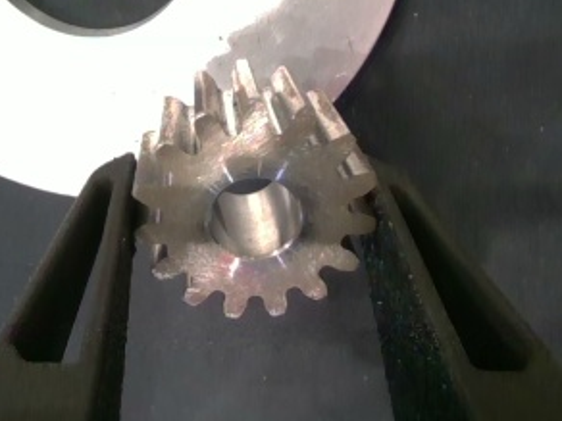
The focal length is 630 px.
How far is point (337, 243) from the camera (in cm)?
11.2
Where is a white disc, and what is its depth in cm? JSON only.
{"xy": [35, 93], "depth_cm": 15.4}
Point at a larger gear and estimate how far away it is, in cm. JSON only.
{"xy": [255, 172], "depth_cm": 10.5}
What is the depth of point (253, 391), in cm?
21.1
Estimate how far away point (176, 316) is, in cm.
19.8
